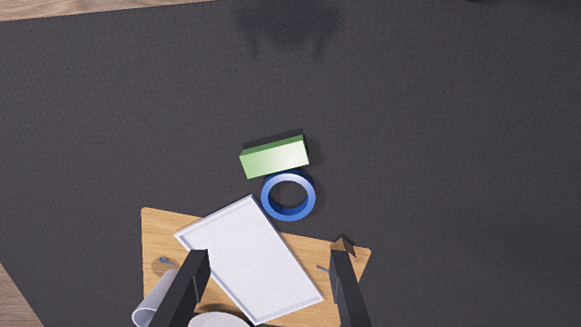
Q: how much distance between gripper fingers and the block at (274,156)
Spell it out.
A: Twenty-seven centimetres.
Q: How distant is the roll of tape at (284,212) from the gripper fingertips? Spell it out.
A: Thirty-two centimetres.
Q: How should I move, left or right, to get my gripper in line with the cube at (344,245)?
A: Right.
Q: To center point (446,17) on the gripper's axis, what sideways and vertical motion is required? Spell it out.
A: Twenty-four centimetres right, eighteen centimetres up.
